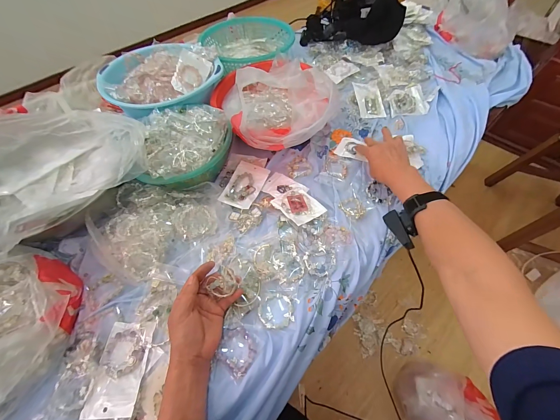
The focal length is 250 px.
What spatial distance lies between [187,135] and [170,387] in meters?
0.43

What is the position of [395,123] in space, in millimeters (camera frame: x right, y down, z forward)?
(318, -239, 682)

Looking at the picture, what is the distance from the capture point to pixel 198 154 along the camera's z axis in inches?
20.15

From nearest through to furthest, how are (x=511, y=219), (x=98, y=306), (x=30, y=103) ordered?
(x=98, y=306) < (x=30, y=103) < (x=511, y=219)

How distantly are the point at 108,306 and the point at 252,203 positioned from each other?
32.1 centimetres

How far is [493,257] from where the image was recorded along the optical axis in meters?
0.28

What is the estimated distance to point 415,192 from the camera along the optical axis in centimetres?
43.3

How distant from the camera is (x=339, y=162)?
61.0cm

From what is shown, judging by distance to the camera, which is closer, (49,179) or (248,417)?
(248,417)

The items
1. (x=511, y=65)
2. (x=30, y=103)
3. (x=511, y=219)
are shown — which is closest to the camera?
(x=511, y=65)

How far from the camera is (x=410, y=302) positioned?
104.0 cm

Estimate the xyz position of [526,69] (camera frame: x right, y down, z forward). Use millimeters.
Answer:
(749, -428, 754)

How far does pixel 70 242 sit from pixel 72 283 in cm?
11.6

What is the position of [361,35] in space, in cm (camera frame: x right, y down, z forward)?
(28.3, -61.0, 86.4)

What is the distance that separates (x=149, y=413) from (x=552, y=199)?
193.8 cm

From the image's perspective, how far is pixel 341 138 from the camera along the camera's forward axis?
2.168 ft

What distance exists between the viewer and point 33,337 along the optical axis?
1.144 feet

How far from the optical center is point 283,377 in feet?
1.28

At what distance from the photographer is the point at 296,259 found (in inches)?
18.46

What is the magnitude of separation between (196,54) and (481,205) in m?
1.55

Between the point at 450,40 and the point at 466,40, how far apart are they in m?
0.05

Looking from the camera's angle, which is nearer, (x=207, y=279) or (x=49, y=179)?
(x=207, y=279)

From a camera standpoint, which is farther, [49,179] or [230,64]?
[230,64]
